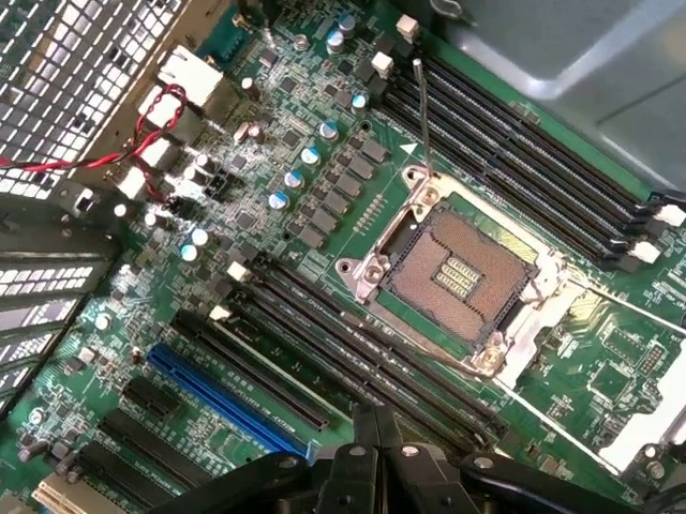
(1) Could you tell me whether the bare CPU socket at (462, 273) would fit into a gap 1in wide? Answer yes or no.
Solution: no
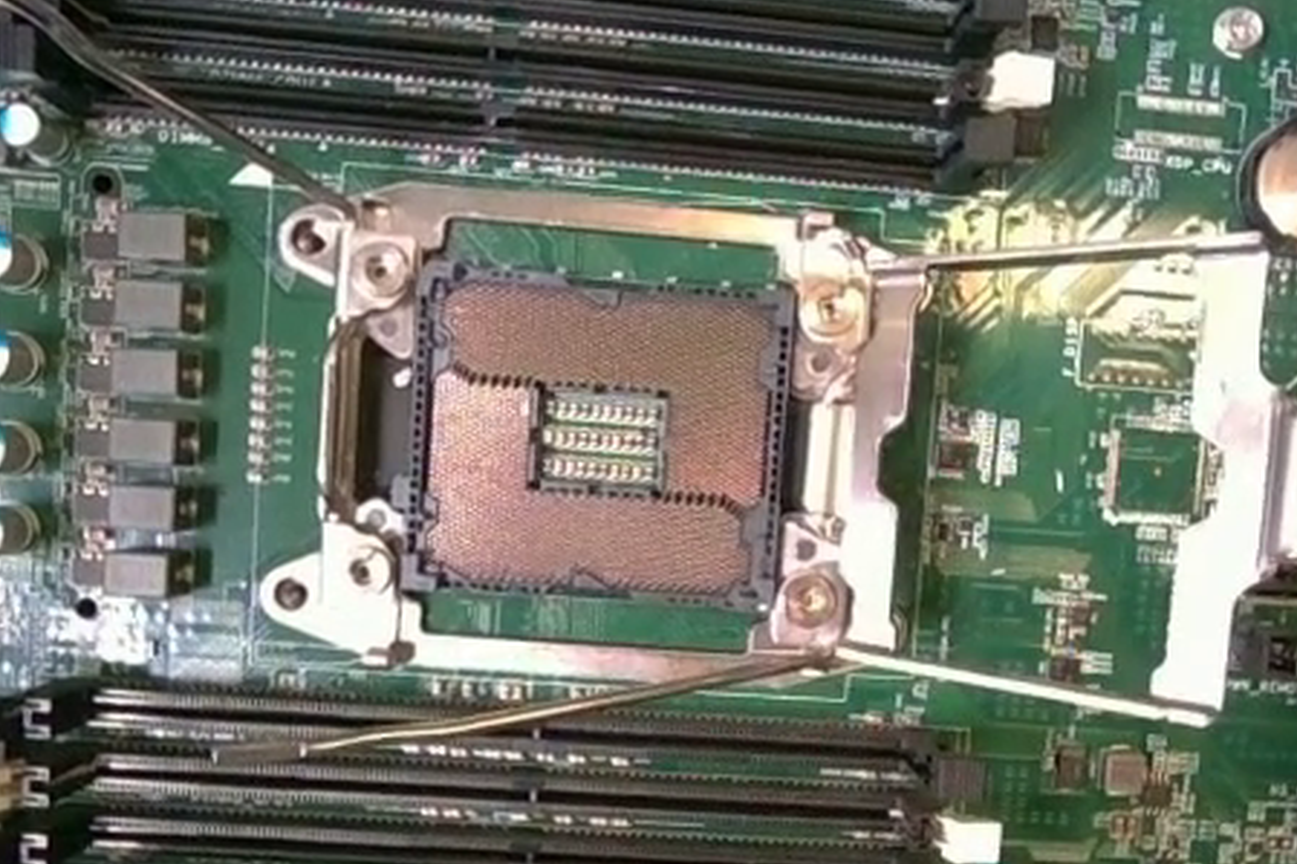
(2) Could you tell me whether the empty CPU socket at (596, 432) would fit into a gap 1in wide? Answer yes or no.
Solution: no
